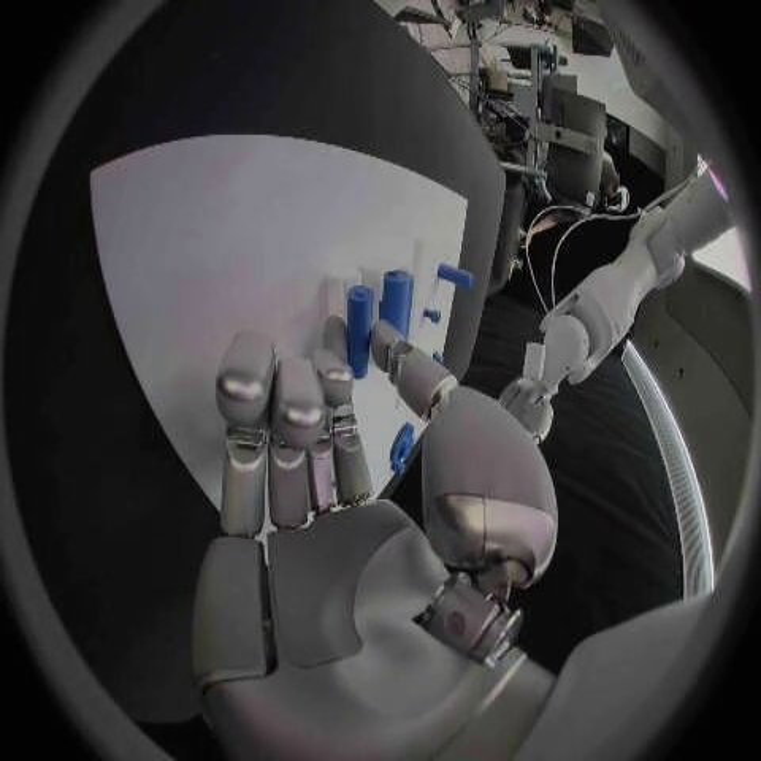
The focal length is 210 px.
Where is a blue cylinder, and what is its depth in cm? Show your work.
Pixel: (395, 308)
Endpoints: (381, 301), (411, 304)
Apparent size = sqrt((411 - 381)^2 + (304 - 301)^2) = 30 px
Actual size ≈ 2.2 cm
Distance = focal length * actual size / apparent size = 210 * 2.2 / 30 = 15.4 cm
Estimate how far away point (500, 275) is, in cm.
123.8
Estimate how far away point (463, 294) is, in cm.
40.4
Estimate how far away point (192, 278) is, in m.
0.066
